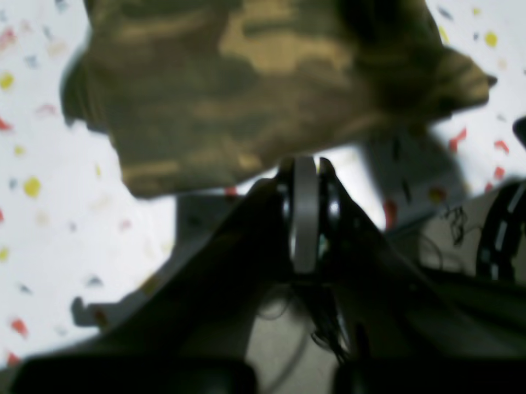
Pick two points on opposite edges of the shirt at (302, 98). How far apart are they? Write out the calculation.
Real size ~ 25.7 cm
Endpoints: (87, 98), (487, 98)
Size in pixels = 487 - 87 = 400 px
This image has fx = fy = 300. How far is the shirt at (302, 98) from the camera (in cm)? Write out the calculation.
Distance from the camera = focal length * real size / size in pixels = 300 * 25.7 / 400 = 19.3 cm
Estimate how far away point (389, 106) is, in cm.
19.5
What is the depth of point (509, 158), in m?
0.204
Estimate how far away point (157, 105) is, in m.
0.186
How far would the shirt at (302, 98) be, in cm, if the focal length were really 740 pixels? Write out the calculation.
Distance from the camera = focal length * real size / size in pixels = 740 * 25.7 / 400 = 47.5 cm
